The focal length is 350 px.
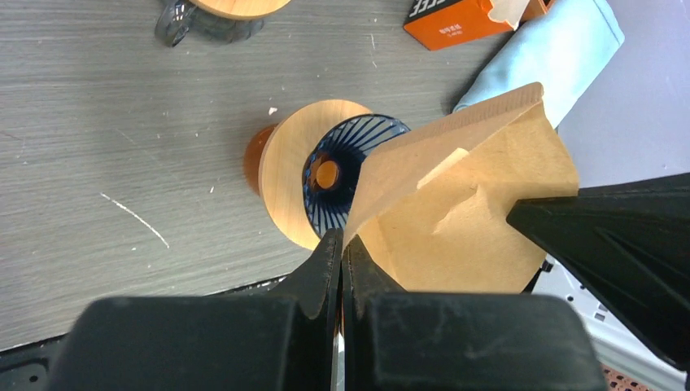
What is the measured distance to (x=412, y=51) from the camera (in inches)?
17.91

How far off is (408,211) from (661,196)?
9.4 centimetres

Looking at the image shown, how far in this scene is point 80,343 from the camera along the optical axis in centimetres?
3.2

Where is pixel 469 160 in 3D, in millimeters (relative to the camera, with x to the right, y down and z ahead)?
(55, -17, 155)

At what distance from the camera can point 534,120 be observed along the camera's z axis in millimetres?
126

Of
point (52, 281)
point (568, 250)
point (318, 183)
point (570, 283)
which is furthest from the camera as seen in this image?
point (570, 283)

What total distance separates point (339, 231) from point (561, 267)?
358 millimetres

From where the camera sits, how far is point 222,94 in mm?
359

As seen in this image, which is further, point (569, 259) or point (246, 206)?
point (246, 206)

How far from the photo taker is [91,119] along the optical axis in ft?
1.02

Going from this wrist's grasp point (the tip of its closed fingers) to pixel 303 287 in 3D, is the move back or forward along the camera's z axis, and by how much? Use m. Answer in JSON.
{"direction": "back", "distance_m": 0.064}

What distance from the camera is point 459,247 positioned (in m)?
0.17

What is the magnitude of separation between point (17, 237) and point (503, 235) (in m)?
0.38

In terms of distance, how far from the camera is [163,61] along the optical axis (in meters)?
0.33

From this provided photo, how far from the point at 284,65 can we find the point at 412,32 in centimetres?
17.5

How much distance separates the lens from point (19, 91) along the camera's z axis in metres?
0.29

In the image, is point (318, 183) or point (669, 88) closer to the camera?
point (318, 183)

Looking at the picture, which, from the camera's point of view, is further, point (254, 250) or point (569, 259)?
point (254, 250)

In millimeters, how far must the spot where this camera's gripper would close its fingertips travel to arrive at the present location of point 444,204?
57

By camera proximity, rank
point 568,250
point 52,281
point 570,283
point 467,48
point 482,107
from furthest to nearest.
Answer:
1. point 467,48
2. point 570,283
3. point 52,281
4. point 568,250
5. point 482,107

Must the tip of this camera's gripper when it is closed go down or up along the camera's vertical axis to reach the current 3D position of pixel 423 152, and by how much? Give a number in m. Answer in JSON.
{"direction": "up", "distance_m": 0.034}

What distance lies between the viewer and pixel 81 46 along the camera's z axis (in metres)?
0.30

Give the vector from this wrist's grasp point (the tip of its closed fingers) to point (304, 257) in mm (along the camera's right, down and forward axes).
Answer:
(-47, 55, 282)

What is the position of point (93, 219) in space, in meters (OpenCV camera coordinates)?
(-0.234, 0.020, 0.324)

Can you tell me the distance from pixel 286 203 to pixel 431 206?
12.4cm

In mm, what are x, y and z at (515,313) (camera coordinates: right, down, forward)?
(16, 11, 33)

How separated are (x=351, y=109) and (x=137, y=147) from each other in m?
0.21
